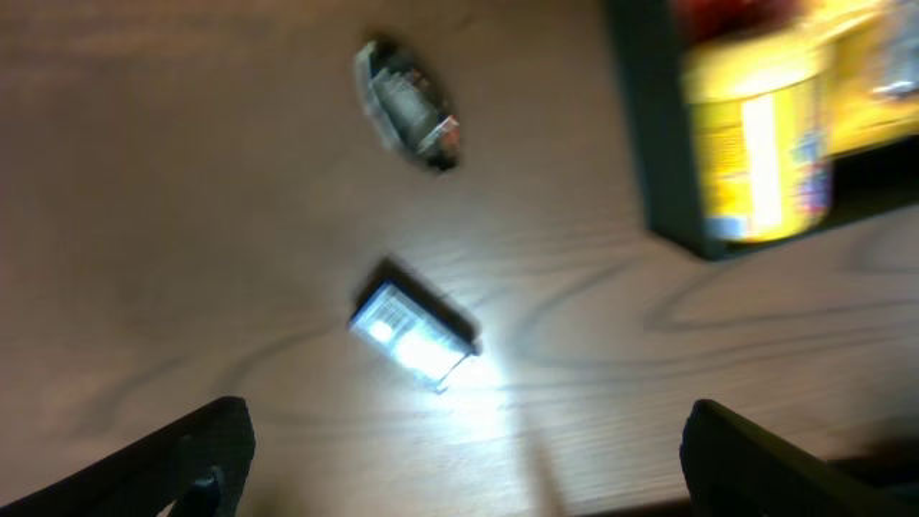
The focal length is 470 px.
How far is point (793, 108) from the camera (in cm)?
18.9
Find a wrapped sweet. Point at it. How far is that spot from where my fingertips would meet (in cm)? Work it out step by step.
Where the fingertips would meet: at (458, 424), depth ≈ 9.5 cm
Wrapped sweet: at (409, 105), depth ≈ 25.3 cm
Forward = object depth - fingertip depth = 25.3 - 9.5 = 15.8 cm
Right of the fingertips ≈ -2.8 cm
Down from the fingertips ≈ -11.7 cm
Total distance = sqrt(forward^2 + right^2 + down^2) = sqrt(15.8^2 + (-2.8)^2 + (-11.7)^2) = 19.9 cm
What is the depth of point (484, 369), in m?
0.322
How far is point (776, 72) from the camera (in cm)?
18.5
